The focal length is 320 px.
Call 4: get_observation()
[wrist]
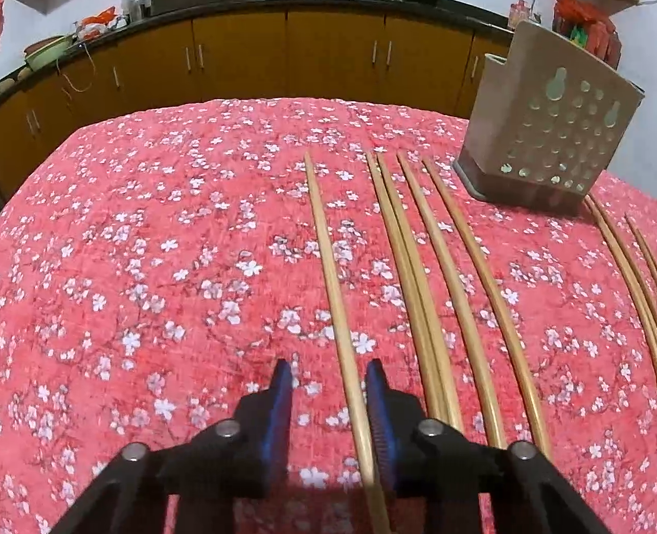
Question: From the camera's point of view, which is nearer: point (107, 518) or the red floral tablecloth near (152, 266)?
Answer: Point (107, 518)

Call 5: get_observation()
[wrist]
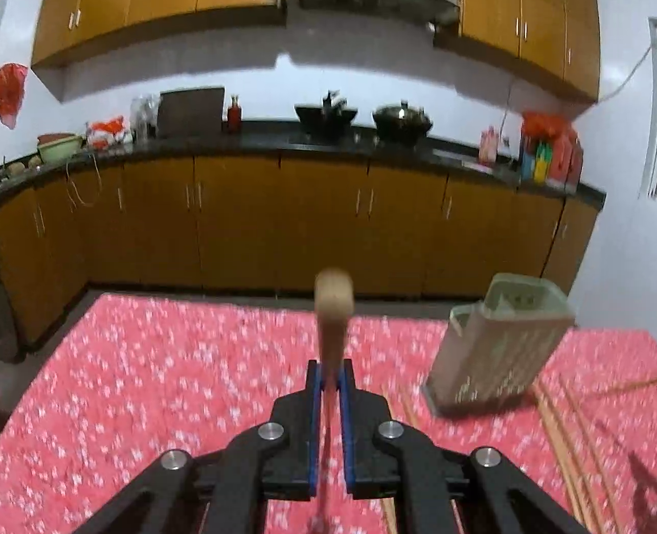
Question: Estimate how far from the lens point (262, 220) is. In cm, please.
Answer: 138.7 cm

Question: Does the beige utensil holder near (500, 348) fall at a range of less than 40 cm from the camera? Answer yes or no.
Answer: Yes

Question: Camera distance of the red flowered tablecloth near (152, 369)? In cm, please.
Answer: 31.2 cm

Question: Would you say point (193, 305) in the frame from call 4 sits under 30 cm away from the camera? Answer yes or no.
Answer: Yes

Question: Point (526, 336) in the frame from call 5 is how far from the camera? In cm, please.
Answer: 24.4 cm

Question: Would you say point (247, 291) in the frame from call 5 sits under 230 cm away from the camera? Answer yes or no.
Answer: Yes

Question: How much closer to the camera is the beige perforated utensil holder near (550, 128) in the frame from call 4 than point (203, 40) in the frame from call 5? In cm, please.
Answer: 125.4 cm

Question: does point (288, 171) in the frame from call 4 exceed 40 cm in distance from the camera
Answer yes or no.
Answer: No

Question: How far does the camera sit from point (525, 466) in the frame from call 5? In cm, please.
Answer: 23.0 cm

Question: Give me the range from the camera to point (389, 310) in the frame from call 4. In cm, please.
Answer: 15.0 cm

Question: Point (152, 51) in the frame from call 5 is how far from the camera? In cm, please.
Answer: 139.9 cm

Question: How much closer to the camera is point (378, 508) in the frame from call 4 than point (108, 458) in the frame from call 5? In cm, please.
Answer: 10.7 cm

